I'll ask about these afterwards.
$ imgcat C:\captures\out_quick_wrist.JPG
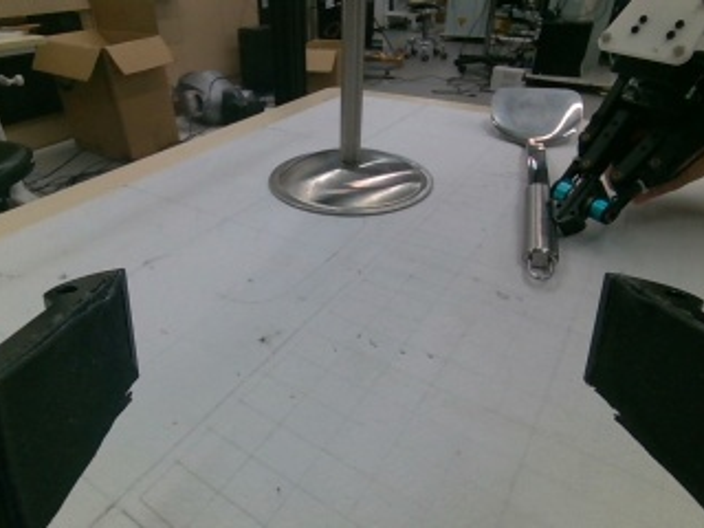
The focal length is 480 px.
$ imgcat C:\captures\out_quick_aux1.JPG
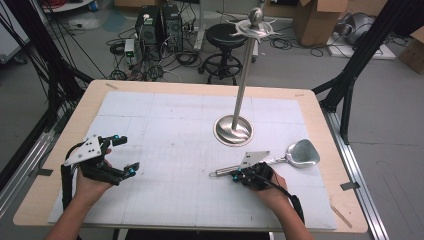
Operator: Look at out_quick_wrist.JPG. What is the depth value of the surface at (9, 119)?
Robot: 2015mm
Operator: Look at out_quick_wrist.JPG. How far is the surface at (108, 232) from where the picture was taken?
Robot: 359mm
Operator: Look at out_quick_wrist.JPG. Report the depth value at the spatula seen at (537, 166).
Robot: 459mm
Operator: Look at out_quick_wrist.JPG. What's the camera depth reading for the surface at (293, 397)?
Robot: 228mm
